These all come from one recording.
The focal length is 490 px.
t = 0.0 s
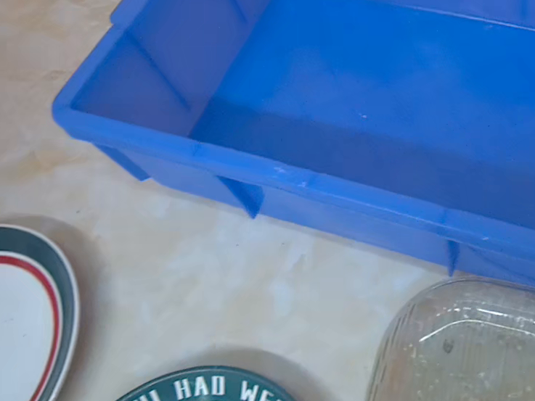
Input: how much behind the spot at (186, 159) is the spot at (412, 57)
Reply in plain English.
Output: My estimate is 0.087 meters.
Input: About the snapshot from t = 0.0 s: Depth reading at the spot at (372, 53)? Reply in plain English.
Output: That's 0.413 meters.
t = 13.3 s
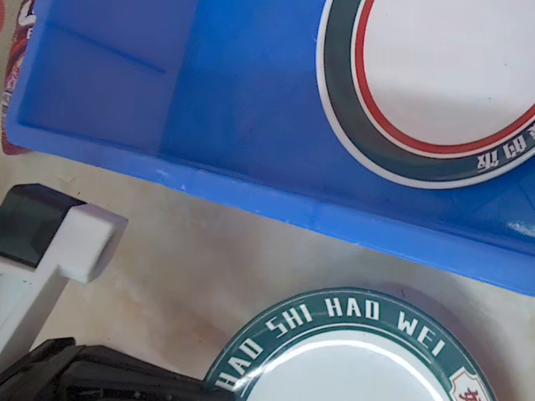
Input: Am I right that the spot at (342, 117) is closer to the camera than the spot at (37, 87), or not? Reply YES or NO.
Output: YES
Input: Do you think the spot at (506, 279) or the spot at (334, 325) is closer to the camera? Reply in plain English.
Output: Should be the spot at (506, 279).
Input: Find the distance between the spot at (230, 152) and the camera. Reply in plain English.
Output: Maybe 0.385 meters.
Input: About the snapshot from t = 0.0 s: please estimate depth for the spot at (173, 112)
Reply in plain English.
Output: It's 0.423 meters away.
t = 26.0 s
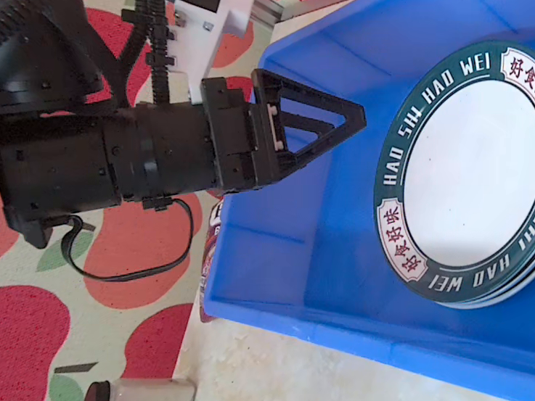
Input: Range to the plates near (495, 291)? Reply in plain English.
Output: Somewhere near 0.275 meters.
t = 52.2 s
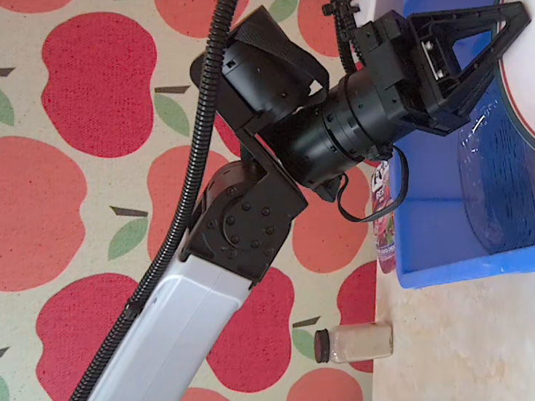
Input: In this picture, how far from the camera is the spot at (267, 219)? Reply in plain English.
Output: The depth is 0.363 meters.
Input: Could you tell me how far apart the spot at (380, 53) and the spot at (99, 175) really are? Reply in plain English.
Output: About 0.583 meters apart.
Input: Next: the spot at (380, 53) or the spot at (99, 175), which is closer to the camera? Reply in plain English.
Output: Pretty sure it's the spot at (380, 53).
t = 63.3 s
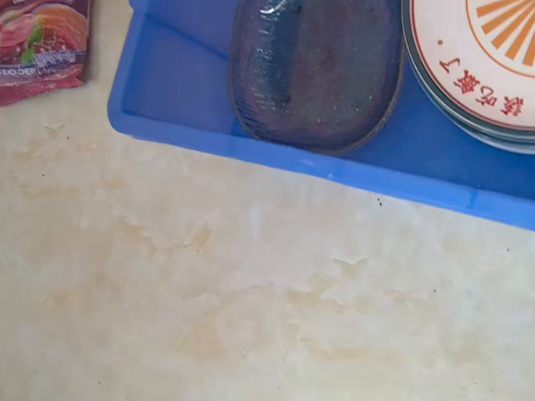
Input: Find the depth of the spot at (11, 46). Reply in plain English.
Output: Its depth is about 0.568 meters.
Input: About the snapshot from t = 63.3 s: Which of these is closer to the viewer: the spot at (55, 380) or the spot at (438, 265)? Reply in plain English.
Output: The nearer one is the spot at (438, 265).
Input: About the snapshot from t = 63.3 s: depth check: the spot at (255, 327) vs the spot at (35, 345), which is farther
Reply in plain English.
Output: The spot at (35, 345).
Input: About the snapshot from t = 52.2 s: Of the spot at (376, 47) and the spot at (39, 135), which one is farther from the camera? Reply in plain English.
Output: The spot at (39, 135) is further away.
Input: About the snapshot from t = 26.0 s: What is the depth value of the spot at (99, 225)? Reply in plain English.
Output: Roughly 0.769 meters.
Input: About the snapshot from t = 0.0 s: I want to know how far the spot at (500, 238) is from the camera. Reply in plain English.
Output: Looks like 0.217 meters.
